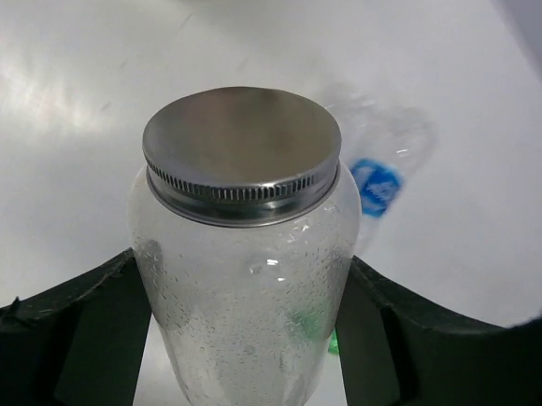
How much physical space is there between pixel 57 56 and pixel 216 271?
0.257m

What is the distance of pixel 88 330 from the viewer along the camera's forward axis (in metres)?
0.086

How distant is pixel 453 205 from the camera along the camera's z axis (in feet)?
1.630

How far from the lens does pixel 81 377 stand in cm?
8.3

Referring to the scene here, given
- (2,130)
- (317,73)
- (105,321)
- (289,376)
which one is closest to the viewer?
(105,321)

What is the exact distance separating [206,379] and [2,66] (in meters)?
0.261

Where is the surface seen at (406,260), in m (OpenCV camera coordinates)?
(0.173, 0.075, 0.474)

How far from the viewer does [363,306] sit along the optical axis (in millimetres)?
100

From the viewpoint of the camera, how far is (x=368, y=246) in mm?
439

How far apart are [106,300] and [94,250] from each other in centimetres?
23.2

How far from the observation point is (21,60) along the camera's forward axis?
0.844 feet

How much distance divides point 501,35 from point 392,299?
526 millimetres

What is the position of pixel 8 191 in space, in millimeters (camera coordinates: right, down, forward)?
(-196, -8, 267)

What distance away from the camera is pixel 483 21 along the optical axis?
45.8 cm

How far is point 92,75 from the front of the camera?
11.02 inches

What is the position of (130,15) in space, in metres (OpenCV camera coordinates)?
(-0.110, -0.147, 0.284)

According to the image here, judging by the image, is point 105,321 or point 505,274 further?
point 505,274

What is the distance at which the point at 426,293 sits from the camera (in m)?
0.505

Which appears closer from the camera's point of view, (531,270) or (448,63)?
(448,63)

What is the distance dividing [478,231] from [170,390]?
1.509ft

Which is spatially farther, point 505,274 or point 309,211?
point 505,274

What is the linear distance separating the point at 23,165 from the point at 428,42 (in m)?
0.427

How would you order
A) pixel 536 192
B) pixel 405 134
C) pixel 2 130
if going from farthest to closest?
pixel 536 192, pixel 405 134, pixel 2 130
